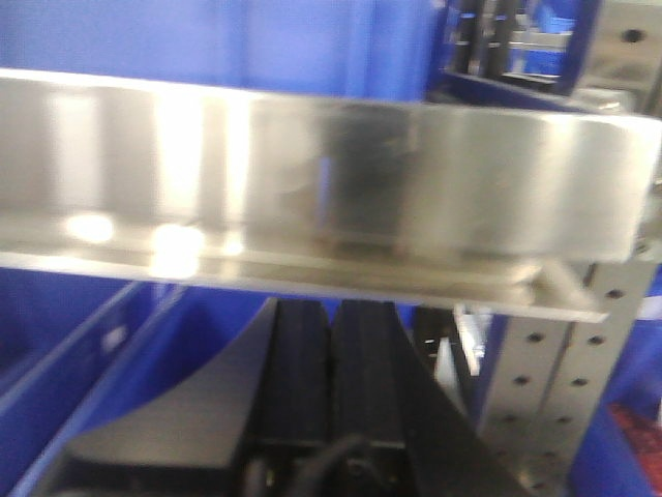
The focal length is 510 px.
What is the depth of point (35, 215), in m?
0.26
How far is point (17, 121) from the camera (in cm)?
26.5
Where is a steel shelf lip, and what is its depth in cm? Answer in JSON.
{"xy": [311, 176], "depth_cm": 24.3}
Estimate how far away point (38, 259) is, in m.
0.28
